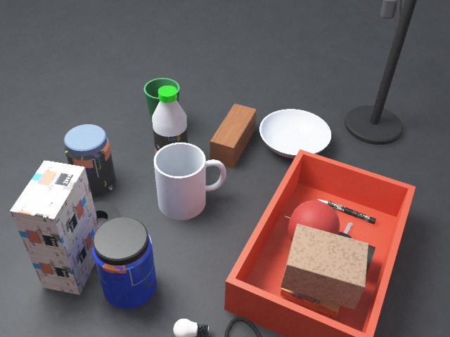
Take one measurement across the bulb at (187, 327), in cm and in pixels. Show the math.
Real span ≈ 4.8 cm
Endpoints: (174, 327), (209, 327)
Apparent span = 209 - 174 = 35 px
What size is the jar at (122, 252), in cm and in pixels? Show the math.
Real span ≈ 13.6 cm
Endpoints: (117, 217), (132, 307)
Apparent span = √((132 - 117)² + (307 - 217)²) = 91 px
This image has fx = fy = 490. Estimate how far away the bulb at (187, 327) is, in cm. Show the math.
Distance from the camera = focal length · real span / apparent span = 490 · 4.8 / 35 = 67.2 cm
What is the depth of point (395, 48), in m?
0.89
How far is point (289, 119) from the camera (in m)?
1.01
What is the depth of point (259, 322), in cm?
70.1
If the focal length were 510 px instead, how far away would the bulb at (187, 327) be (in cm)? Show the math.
Distance from the camera = focal length · real span / apparent span = 510 · 4.8 / 35 = 69.9 cm
